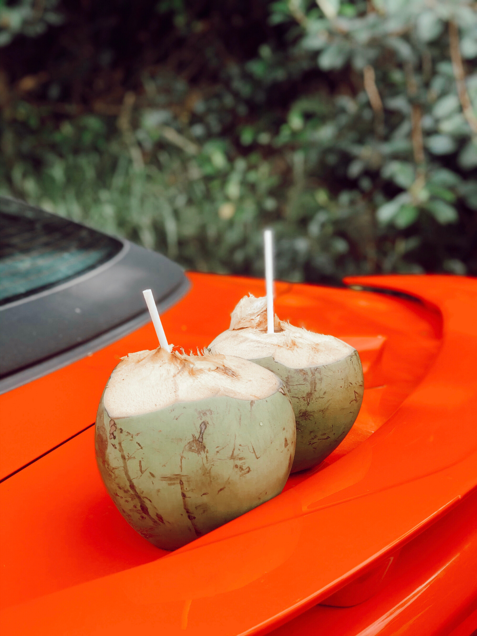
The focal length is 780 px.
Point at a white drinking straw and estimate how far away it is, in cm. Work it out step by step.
Location: (269, 278)
Opposite edges: (268, 229), (269, 332)
Apparent span = √((269 − 268)² + (332 − 229)²) = 103 px
True span ≈ 10.8 cm
Distance = focal length × true span ÷ apparent span = 780 × 10.8 ÷ 103 = 81.8 cm
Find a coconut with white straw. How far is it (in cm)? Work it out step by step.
Location: (191, 439)
Opposite edges: (107, 488), (282, 385)
Apparent span = √((282 − 107)² + (488 − 385)²) = 203 px
True span ≈ 17.5 cm
Distance = focal length × true span ÷ apparent span = 780 × 17.5 ÷ 203 = 67.2 cm
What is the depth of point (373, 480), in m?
0.707
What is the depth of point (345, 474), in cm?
72.2
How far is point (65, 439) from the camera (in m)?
0.844
